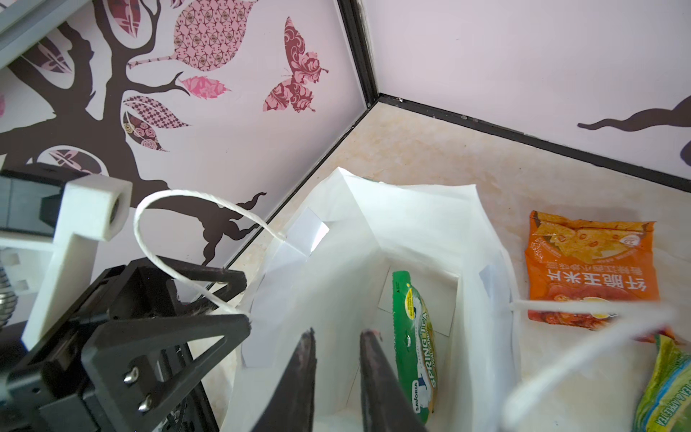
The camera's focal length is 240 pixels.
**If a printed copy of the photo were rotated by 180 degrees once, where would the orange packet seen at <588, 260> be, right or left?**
left

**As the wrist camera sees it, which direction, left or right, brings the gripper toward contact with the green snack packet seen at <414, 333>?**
right

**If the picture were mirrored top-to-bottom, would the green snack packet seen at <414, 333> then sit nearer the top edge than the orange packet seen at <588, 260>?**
yes

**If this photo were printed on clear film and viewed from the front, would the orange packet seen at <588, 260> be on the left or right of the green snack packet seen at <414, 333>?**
right

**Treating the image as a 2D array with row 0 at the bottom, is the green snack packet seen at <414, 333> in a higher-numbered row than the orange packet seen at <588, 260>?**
no

